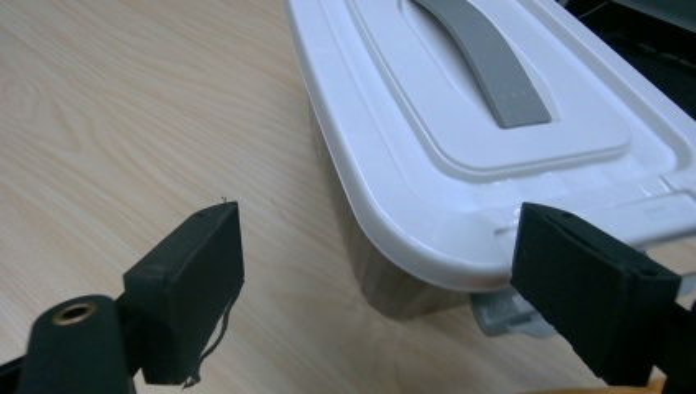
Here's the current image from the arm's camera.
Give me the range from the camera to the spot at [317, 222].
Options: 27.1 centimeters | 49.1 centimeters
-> 27.1 centimeters
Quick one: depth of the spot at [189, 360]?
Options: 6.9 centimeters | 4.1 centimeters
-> 6.9 centimeters
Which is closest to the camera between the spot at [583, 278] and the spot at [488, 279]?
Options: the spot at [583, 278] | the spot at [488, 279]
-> the spot at [583, 278]
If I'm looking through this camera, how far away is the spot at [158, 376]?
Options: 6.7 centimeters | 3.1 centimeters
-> 6.7 centimeters
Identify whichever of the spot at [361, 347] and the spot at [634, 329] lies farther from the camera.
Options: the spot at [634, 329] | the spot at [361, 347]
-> the spot at [361, 347]
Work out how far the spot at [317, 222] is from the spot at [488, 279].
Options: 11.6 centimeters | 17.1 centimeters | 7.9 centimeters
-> 17.1 centimeters
